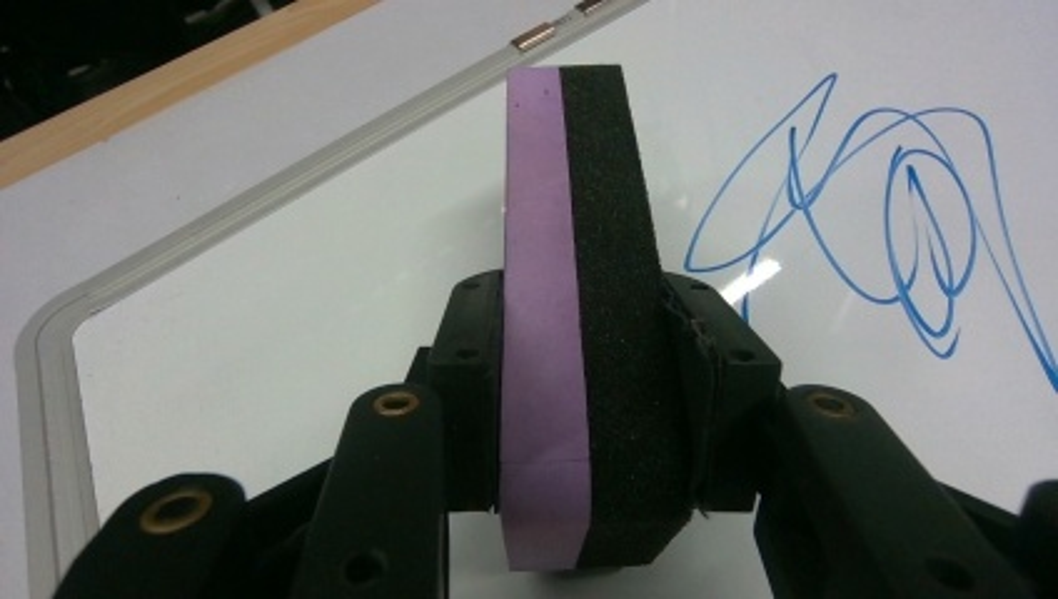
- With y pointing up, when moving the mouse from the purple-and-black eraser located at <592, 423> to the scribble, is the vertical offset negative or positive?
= positive
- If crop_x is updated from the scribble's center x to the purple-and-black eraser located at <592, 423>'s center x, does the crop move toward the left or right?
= left
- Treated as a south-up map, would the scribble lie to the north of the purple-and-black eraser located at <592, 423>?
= no
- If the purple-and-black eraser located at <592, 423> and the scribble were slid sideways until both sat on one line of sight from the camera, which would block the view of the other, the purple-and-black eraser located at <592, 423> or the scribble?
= the purple-and-black eraser
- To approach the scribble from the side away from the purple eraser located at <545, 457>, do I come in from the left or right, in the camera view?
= right
